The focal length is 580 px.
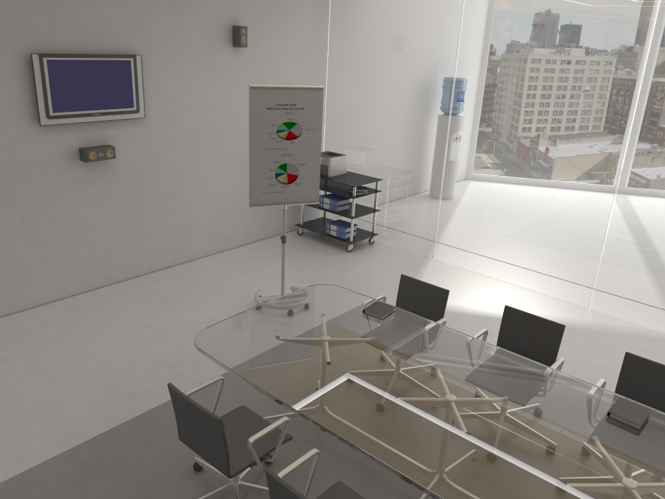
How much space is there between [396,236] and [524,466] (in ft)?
16.0

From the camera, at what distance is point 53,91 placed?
4933 millimetres

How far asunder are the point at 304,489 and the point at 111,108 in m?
3.86

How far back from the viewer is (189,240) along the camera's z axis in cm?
653

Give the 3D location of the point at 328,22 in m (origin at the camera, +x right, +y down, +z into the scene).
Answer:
(-0.05, -2.87, 7.29)

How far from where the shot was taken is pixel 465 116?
6.34 m

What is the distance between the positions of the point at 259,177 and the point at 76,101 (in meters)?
1.76

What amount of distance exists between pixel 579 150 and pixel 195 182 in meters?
4.01

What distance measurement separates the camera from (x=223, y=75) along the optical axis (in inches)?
247

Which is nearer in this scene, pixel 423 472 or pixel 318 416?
pixel 423 472

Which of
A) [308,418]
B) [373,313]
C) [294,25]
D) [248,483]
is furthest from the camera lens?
[294,25]

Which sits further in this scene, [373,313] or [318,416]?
[373,313]

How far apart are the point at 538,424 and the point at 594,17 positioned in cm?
407

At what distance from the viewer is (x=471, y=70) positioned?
617 centimetres

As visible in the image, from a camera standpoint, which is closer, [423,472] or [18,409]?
[423,472]

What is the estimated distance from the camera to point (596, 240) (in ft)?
18.8

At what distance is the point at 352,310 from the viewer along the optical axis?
4002mm

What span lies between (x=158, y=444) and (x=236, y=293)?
233 centimetres

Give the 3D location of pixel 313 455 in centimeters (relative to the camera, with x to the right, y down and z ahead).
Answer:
(-9, 98, 273)

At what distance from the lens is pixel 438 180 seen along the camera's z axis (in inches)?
266

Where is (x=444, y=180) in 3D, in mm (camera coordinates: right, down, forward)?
(1304, -805, 6706)

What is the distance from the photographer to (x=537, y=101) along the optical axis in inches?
228

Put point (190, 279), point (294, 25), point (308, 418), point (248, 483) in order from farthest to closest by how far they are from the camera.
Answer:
point (294, 25) → point (190, 279) → point (248, 483) → point (308, 418)
